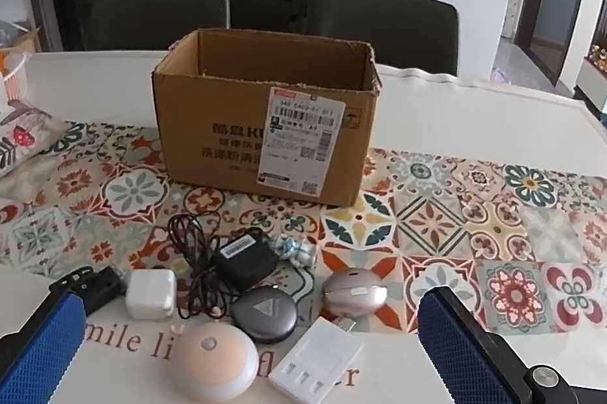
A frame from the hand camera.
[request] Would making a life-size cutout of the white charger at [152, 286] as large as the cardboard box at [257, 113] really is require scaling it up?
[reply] Yes.
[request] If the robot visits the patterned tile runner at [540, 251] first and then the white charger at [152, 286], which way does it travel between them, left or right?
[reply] Left.
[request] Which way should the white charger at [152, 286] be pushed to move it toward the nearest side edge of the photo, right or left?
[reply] Left.
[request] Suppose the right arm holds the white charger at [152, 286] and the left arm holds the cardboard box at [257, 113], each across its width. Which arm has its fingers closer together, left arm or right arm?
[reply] Right arm.
